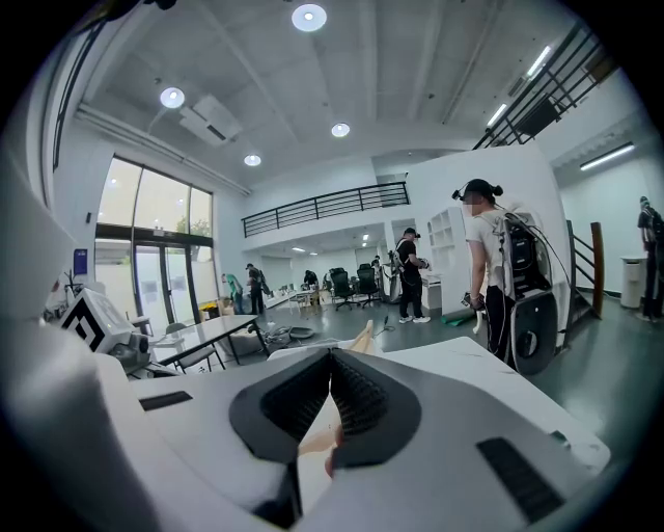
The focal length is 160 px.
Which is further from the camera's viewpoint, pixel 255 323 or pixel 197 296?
pixel 197 296

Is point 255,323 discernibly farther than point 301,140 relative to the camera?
No

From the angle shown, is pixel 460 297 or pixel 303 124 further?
pixel 303 124

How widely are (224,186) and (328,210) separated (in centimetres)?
383.8

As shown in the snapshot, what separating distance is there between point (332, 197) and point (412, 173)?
2.497 meters

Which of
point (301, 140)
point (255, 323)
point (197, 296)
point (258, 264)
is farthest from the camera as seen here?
point (258, 264)

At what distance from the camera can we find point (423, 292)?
309.7 centimetres

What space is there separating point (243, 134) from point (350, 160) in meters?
3.510

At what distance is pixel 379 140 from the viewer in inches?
170.80

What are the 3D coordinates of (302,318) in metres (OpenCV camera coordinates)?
(-0.741, 1.248, 3.757)

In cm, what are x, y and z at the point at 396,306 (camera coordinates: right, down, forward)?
(157.0, 91.4, 358.3)

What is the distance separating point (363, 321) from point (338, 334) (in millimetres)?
644

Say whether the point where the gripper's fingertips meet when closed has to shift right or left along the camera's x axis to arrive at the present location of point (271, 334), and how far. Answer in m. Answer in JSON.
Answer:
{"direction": "left", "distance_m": 1.114}

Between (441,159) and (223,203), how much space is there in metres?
6.212

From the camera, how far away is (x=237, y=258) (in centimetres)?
492.9

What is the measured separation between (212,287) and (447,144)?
30.781 feet

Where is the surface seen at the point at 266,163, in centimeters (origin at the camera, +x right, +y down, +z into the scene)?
(-240.2, -381.0, 482.0)

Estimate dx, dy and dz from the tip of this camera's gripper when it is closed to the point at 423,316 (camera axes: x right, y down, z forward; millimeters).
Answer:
(1667, 817, 2427)

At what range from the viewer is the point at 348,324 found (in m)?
3.003

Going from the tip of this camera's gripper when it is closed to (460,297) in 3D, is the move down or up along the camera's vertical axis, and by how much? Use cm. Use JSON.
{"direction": "down", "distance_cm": 44.7}

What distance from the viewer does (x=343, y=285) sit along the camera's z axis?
4.185m

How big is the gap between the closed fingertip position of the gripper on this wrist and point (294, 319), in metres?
3.965

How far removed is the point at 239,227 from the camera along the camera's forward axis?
5.158 m

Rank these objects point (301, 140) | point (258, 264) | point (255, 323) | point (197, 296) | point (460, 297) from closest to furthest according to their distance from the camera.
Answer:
1. point (255, 323)
2. point (460, 297)
3. point (197, 296)
4. point (301, 140)
5. point (258, 264)

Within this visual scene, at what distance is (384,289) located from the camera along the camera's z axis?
3895 mm

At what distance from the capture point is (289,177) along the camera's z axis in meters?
5.029

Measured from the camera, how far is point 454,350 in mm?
476
